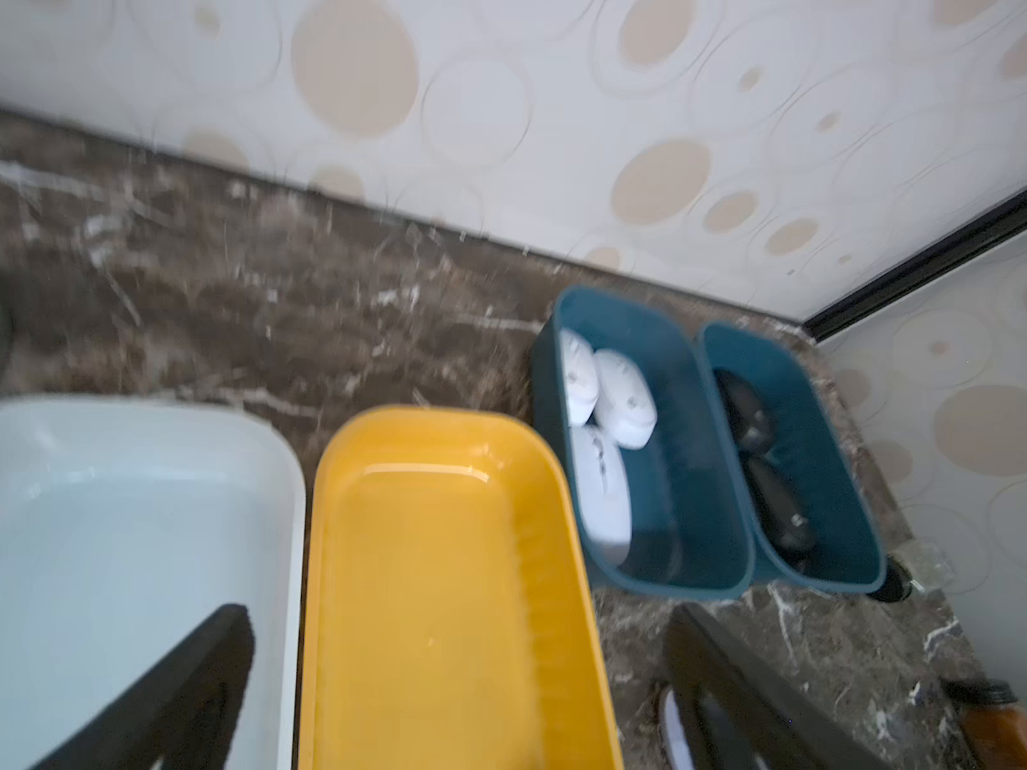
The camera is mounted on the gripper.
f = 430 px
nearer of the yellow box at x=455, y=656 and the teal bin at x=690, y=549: the yellow box
